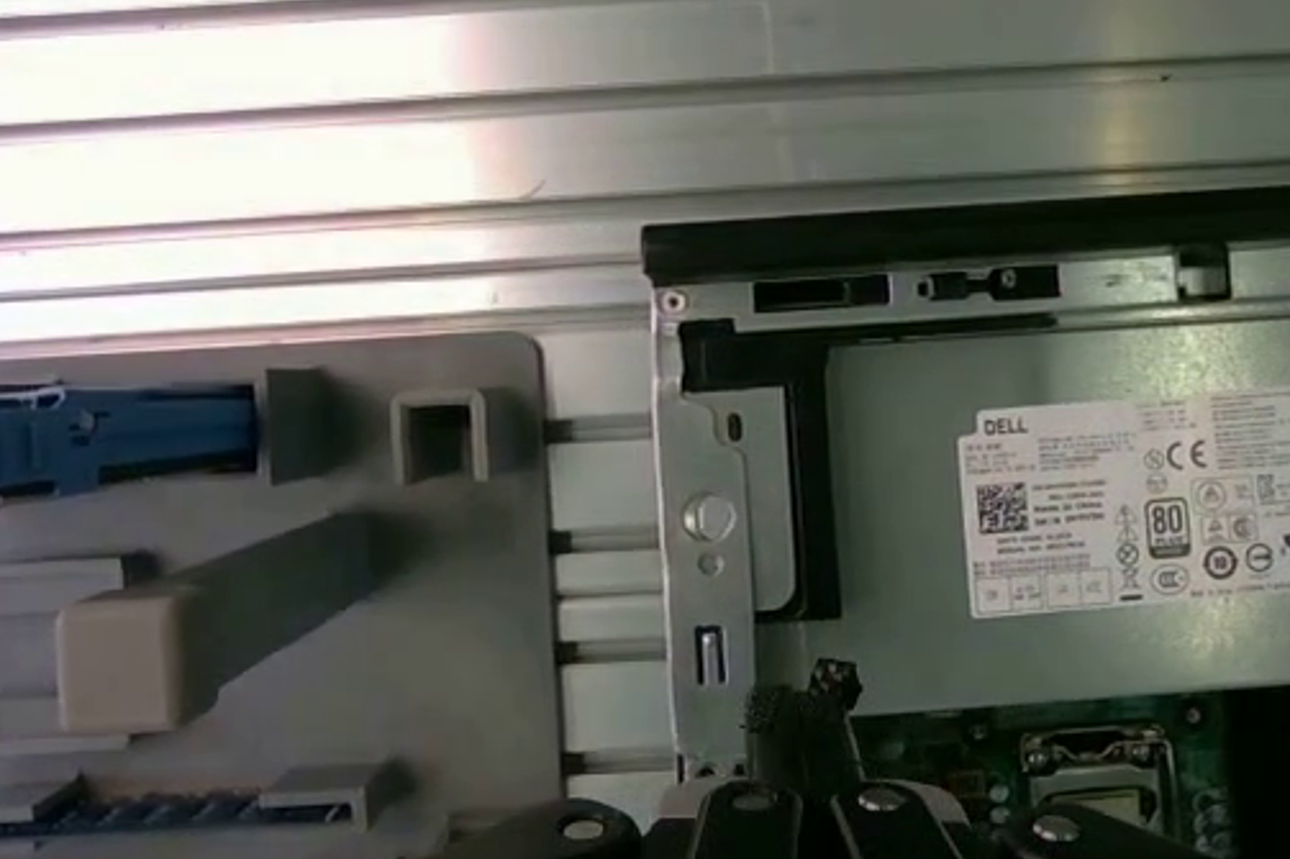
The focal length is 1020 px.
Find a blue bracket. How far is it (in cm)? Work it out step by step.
Pixel: (44, 439)
Edge pixels: (85, 390), (90, 487)
Span in pixels = sqrt((90 - 85)^2 + (487 - 390)^2) = 97 px
True span ≈ 2.3 cm
Distance from the camera = focal length * true span / span in pixels = 1020 * 2.3 / 97 = 24.2 cm
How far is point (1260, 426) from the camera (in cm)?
20.8
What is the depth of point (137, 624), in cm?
21.9
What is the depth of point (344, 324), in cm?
36.6
